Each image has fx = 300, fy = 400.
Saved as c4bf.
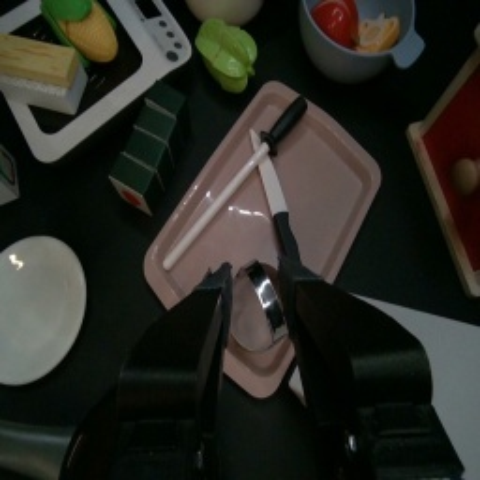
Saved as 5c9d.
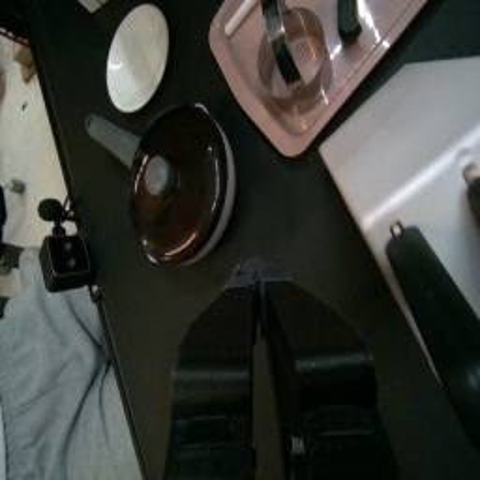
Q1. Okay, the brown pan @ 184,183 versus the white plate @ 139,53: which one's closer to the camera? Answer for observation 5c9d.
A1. brown pan

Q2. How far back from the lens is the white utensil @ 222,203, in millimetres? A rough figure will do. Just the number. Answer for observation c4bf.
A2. 294

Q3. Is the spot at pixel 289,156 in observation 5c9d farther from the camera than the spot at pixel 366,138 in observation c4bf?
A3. No.

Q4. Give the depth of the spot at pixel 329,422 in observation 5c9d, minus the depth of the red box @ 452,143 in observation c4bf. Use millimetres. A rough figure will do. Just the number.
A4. -214

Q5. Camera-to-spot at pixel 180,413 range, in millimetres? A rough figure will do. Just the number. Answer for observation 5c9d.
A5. 70

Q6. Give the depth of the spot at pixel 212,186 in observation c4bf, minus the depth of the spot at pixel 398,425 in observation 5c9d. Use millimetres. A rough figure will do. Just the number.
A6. 98

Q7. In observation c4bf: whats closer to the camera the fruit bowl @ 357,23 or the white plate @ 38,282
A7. white plate

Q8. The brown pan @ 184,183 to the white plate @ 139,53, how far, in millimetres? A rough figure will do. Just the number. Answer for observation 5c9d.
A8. 181

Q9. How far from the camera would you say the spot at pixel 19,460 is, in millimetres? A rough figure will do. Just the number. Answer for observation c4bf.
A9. 208

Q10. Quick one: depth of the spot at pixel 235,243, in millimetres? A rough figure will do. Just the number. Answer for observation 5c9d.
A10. 278

